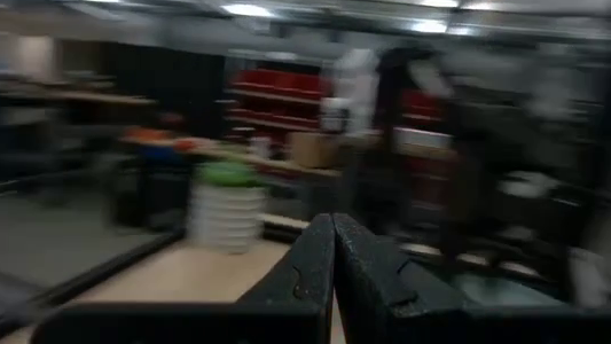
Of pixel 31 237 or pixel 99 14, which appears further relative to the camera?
pixel 99 14

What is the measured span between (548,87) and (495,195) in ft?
14.853

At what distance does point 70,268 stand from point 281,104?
7.888 ft

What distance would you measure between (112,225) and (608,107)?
3.334m

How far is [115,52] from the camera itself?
4169 mm

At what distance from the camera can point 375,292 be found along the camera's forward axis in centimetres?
6.6

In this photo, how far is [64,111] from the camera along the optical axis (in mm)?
3646

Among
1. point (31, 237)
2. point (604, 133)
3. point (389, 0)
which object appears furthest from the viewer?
point (389, 0)

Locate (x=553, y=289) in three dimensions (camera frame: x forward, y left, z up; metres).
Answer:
(0.689, -0.462, -0.219)

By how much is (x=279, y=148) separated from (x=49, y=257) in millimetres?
1970

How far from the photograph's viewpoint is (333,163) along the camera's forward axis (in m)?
2.833

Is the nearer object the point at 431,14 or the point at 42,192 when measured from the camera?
the point at 42,192

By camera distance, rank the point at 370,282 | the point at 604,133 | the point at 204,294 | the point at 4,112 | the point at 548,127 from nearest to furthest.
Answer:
the point at 370,282 < the point at 548,127 < the point at 204,294 < the point at 604,133 < the point at 4,112

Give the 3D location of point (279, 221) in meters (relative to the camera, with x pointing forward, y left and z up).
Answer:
(0.882, 0.063, -0.118)

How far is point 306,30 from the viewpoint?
15.250 feet

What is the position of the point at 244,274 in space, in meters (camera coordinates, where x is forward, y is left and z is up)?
(0.609, 0.100, -0.168)

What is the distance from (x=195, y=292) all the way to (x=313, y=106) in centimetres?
342.4

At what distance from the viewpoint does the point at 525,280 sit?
2.332 feet

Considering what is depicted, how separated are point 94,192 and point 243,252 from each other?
3887mm

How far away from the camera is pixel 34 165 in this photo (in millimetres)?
3650

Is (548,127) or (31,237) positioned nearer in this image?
(548,127)

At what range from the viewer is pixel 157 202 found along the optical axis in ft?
9.603

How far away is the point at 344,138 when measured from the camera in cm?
268.5
